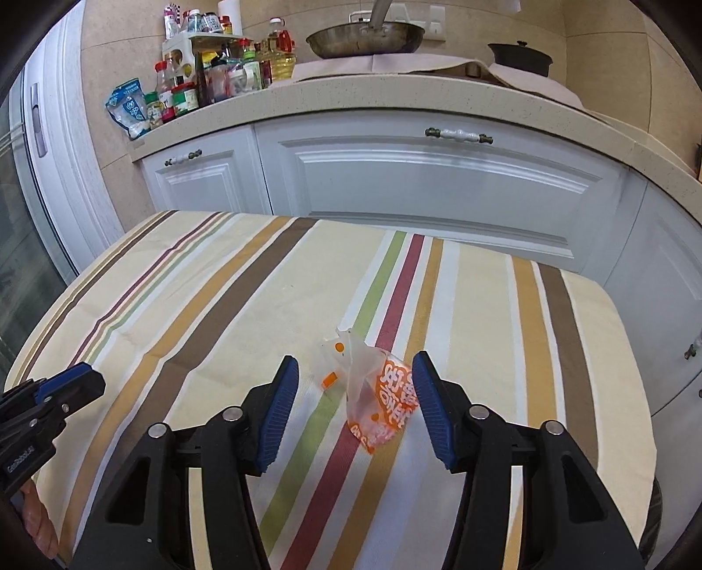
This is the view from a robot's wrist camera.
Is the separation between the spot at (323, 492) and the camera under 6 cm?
no

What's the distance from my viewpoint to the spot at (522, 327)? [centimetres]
18.1 cm

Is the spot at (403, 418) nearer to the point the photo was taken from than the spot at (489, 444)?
no

